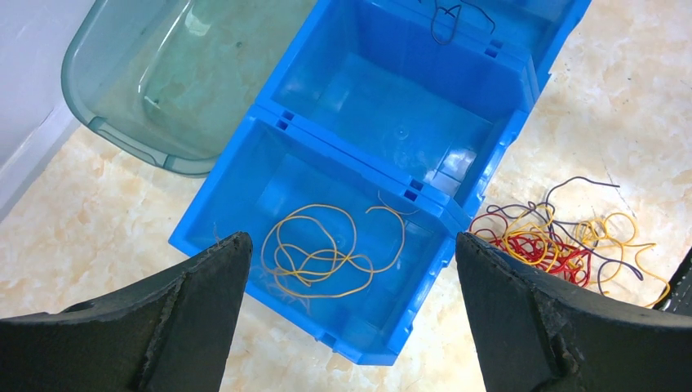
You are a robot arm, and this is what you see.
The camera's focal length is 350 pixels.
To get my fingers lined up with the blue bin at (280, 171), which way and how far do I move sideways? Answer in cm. Maybe 8.8 cm to the left.
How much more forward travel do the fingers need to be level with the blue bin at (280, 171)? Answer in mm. 221 mm ahead.
